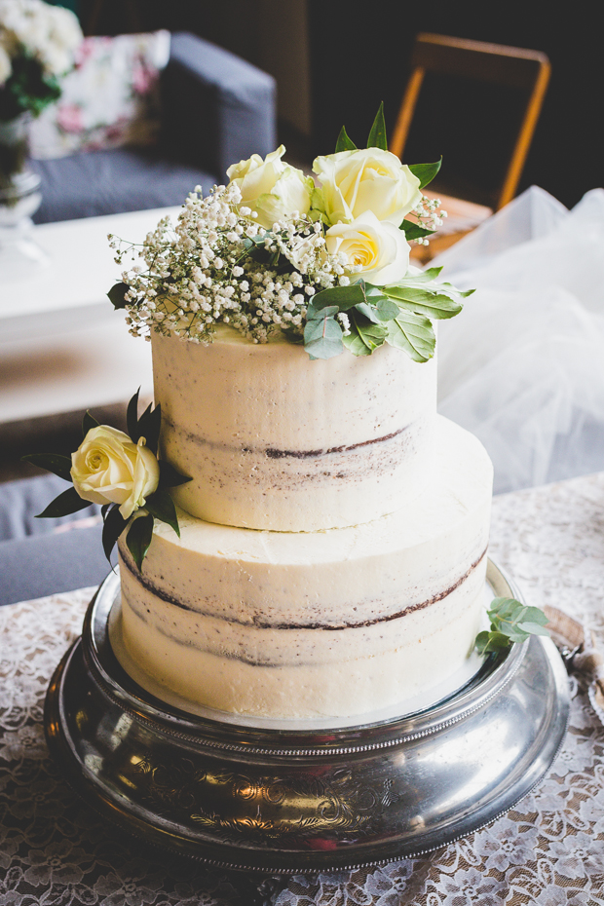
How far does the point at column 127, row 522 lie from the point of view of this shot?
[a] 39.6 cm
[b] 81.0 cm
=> b
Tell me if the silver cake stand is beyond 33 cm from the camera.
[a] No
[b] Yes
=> b
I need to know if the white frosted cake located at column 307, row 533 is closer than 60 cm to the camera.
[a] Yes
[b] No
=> b
